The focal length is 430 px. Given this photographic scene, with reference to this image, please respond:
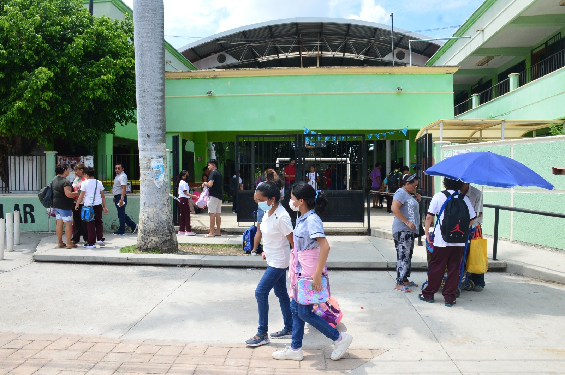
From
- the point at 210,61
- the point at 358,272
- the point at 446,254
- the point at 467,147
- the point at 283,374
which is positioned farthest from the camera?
the point at 210,61

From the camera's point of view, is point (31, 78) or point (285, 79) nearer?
point (31, 78)

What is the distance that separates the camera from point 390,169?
80.2 ft

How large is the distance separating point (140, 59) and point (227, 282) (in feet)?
14.8

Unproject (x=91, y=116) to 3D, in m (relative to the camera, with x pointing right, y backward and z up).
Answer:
(-6.11, -13.65, 2.26)

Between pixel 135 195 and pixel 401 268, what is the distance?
7.64 m

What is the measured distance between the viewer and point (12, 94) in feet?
38.6

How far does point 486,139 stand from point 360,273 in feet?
32.7

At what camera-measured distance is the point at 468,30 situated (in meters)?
19.3

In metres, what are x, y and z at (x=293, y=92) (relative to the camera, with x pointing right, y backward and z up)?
(0.39, -14.59, 3.24)

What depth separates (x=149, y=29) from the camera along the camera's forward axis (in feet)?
25.9

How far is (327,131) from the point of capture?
1612 centimetres

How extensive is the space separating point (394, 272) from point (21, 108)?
10.7m

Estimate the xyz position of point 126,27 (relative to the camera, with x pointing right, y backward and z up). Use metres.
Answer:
(-5.53, -15.12, 5.67)

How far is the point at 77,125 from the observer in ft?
43.3

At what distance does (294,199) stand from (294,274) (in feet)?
2.13

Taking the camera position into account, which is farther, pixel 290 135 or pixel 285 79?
pixel 285 79

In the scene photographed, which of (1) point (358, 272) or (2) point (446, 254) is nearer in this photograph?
(2) point (446, 254)

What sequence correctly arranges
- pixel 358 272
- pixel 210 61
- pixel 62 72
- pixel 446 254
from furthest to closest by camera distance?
1. pixel 210 61
2. pixel 62 72
3. pixel 358 272
4. pixel 446 254

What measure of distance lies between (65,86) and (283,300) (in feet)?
37.1

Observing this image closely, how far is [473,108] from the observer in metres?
19.5

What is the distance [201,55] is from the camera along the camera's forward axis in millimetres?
28188

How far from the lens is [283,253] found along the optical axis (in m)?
3.95
